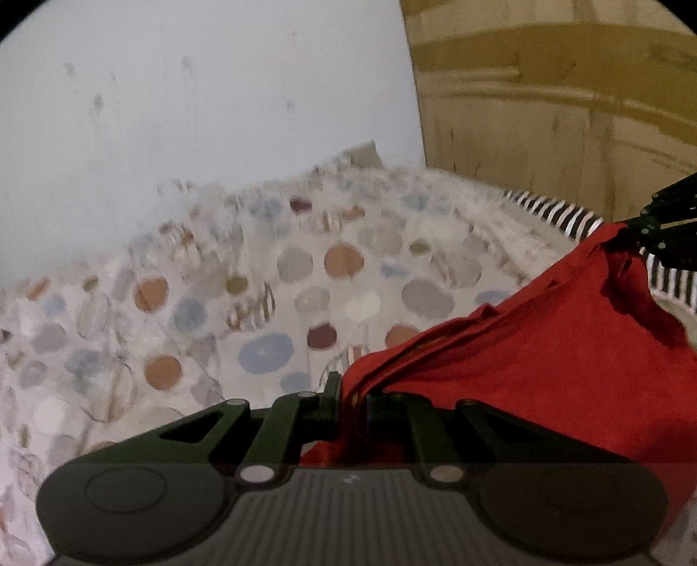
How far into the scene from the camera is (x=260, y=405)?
32.0cm

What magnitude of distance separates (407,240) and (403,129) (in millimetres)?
1109

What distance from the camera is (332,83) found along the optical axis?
1.142 m

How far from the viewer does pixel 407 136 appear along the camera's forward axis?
1.381 metres

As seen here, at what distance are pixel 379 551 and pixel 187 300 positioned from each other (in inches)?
17.34

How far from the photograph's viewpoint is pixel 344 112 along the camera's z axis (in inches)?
48.26

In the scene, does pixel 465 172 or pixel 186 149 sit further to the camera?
pixel 465 172

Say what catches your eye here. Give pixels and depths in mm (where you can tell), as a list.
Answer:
- wooden wardrobe [566, 109]: 676 mm
- pale bedspread [279, 279]: 462 mm
- scuffed white wall [209, 96]: 983 mm
- red garment [545, 344]

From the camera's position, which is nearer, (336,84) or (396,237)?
(396,237)

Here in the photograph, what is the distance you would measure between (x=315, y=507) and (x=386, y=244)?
47.5 centimetres

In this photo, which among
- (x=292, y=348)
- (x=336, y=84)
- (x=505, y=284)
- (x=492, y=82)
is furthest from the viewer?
(x=336, y=84)

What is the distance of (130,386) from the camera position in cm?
31.5

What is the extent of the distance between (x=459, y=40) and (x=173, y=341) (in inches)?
52.76

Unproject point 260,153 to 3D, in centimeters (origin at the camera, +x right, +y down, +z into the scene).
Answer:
(-37.5, -60.5, 118.5)

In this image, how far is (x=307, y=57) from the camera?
104.6 cm

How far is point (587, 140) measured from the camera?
0.669m

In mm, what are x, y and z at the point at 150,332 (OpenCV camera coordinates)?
(-277, 42, 379)

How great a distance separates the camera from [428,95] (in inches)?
48.17
